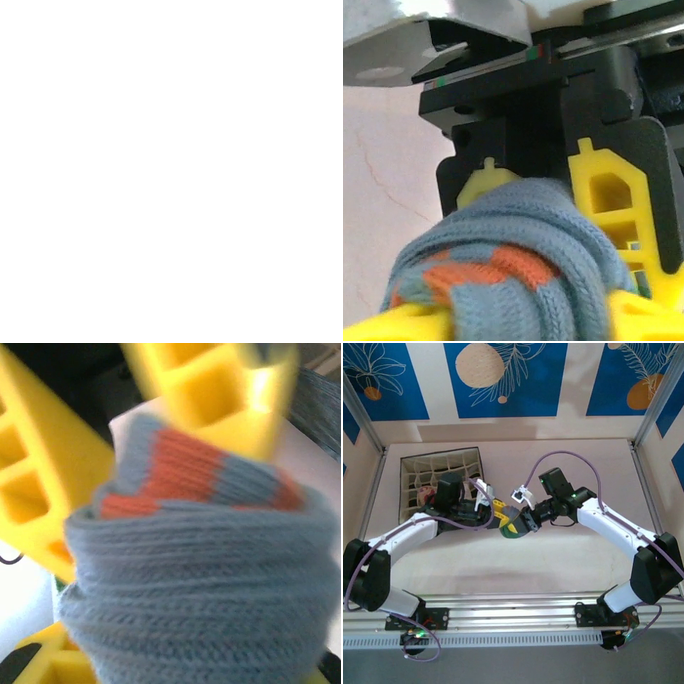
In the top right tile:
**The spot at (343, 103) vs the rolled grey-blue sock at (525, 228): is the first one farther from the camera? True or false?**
true

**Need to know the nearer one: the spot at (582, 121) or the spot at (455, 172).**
the spot at (582, 121)

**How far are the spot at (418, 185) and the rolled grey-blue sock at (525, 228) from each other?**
about 373 mm

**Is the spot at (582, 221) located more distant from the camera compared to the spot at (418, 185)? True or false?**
false

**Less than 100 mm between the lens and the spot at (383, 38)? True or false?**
true

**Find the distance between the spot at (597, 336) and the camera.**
about 74 mm

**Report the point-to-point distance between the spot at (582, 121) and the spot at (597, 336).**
about 54 mm

